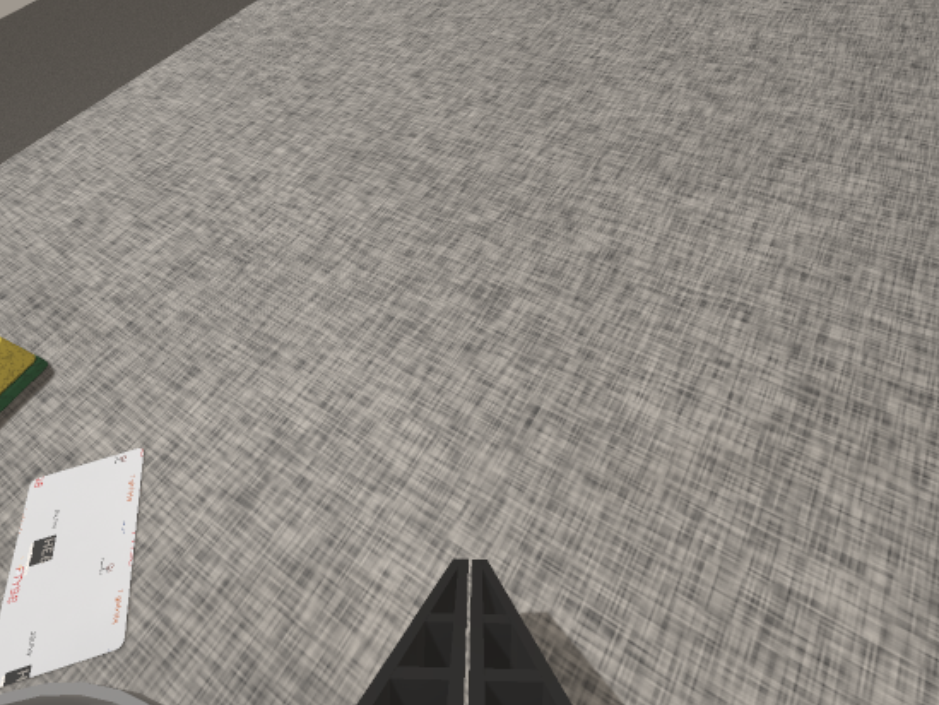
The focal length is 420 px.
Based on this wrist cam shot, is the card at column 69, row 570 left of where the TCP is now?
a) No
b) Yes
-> b
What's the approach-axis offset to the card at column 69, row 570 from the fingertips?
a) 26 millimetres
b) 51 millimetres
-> b
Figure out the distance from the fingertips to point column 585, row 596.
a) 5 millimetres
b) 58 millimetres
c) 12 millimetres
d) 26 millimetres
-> b
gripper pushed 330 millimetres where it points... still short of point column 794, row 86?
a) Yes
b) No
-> b
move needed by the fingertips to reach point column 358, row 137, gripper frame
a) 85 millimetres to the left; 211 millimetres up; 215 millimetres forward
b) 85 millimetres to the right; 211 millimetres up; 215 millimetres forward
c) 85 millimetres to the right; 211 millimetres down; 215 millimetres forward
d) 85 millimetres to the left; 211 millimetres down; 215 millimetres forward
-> a
